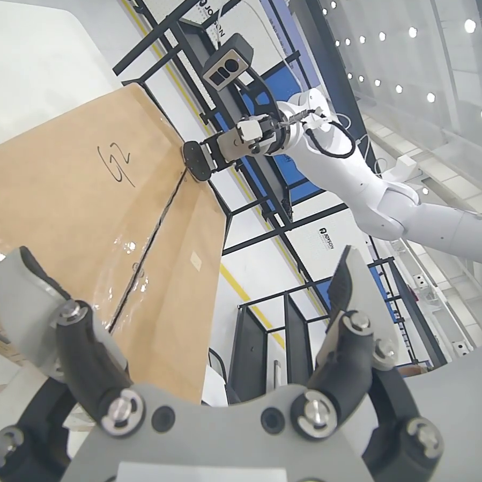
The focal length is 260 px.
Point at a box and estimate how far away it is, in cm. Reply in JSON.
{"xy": [86, 189], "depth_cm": 19.4}
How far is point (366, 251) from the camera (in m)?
3.401
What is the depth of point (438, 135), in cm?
454.9
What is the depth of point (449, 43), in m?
3.514
